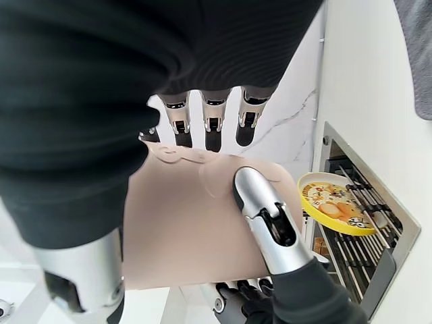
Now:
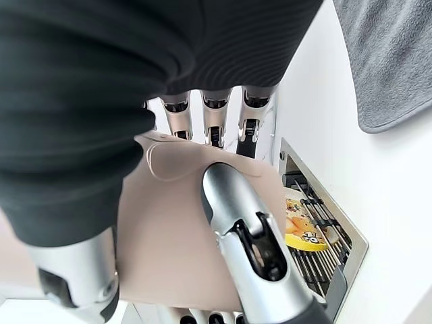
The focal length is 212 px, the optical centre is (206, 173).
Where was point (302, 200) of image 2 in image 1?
[347, 186]
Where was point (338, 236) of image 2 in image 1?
[387, 221]
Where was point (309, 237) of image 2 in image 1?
[356, 222]
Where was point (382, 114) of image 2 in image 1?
out of view
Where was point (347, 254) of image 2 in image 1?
[396, 239]
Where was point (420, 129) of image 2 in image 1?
out of view
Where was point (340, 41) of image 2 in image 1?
[395, 23]
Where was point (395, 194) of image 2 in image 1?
out of view
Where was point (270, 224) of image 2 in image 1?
moved
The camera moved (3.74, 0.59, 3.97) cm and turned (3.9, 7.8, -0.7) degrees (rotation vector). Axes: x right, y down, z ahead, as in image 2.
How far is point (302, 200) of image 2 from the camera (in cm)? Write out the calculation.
In image 1: (347, 186)
Lens distortion: small
With the camera's turn undone = (347, 186) rotated by (-3.9, -7.8, 0.7) degrees = (309, 200)
Parallax in x = 309 - 302 = 7 px, too small to triangulate
Depth ≈ 54.7 cm
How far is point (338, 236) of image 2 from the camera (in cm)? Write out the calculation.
In image 1: (387, 221)
Lens distortion: small
With the camera's turn undone = (387, 221) rotated by (-3.9, -7.8, 0.7) degrees = (344, 233)
Parallax in x = 344 - 338 = 6 px, too small to triangulate
Depth ≈ 38.7 cm
